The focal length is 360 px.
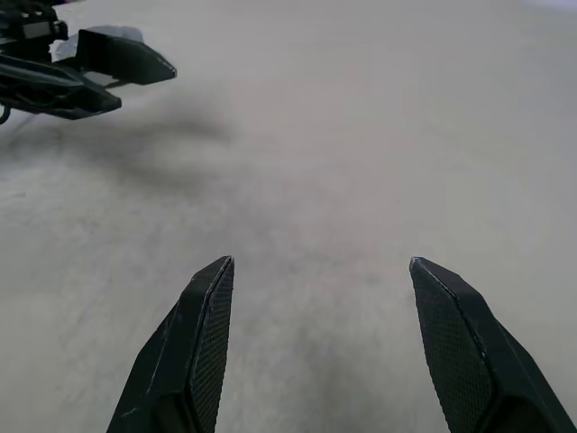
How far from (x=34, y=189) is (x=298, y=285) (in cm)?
21.4

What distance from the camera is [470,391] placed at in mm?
69

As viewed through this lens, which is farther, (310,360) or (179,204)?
(179,204)

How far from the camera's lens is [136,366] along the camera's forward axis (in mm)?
66

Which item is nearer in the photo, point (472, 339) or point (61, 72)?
point (472, 339)

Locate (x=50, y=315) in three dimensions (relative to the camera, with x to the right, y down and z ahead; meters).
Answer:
(-0.123, 0.052, 0.185)

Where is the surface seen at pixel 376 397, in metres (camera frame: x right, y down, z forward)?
(0.038, 0.075, 0.146)

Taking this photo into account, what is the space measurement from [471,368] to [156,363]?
60 mm

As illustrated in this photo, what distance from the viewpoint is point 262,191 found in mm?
246

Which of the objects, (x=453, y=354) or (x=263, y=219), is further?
(x=263, y=219)

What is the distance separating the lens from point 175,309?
0.076 m

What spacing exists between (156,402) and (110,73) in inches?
9.54

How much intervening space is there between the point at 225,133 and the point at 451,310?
25.4 centimetres

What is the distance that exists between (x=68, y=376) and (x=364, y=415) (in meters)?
0.133

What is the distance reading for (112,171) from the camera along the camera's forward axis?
0.274 m

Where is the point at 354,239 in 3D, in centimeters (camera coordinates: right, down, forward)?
(4.1, 1.4, 20.8)

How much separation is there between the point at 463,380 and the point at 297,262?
0.131 metres

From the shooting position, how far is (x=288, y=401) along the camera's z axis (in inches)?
5.81

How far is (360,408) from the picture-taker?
14.4 cm

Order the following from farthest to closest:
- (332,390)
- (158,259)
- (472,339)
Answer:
(158,259)
(332,390)
(472,339)

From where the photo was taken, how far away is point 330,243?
0.684 feet

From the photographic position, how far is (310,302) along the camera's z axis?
0.181m

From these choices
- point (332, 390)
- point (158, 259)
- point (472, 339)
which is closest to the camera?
point (472, 339)
